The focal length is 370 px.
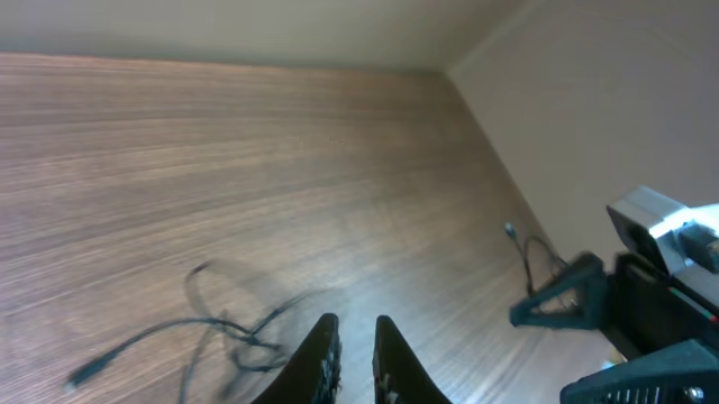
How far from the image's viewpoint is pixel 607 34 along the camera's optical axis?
0.740 m

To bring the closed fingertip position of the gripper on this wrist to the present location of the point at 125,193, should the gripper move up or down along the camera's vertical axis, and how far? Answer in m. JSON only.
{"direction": "up", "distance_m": 0.044}

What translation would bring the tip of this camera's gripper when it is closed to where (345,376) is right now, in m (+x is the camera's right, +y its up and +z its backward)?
(-0.017, -0.178, -0.348)

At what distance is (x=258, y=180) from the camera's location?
1.641 feet

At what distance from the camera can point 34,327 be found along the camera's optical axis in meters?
0.305

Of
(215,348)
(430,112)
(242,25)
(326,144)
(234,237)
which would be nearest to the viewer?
(215,348)

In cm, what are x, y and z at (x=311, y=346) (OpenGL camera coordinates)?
(-1.0, -2.9, -7.3)

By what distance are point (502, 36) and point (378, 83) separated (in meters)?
0.361

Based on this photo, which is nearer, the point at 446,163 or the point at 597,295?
the point at 597,295

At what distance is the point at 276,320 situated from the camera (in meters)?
0.426

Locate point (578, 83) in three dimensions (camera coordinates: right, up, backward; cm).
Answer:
(48.1, 26.4, -79.7)

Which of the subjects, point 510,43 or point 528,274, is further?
point 510,43

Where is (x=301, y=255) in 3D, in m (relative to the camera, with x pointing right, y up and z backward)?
(-0.078, -0.069, -0.484)

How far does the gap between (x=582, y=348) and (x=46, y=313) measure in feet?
2.971

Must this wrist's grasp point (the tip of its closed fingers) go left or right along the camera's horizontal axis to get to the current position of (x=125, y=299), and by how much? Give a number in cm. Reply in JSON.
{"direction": "left", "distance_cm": 22.8}

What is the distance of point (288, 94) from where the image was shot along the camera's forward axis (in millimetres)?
607

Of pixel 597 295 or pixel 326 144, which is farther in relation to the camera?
pixel 326 144

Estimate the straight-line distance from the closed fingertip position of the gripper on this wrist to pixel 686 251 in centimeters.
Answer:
21.9

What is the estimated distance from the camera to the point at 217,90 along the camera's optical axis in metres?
0.528

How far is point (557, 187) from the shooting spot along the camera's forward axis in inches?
34.46

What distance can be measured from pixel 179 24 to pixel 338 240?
1.177 ft

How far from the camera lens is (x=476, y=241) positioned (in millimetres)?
726

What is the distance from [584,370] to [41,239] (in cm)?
91.7

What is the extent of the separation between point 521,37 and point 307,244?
73.1cm

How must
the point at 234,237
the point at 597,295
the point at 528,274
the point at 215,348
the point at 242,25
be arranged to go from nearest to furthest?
the point at 597,295
the point at 215,348
the point at 234,237
the point at 242,25
the point at 528,274

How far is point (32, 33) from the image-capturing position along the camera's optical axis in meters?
0.393

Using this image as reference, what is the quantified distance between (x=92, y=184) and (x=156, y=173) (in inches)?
2.52
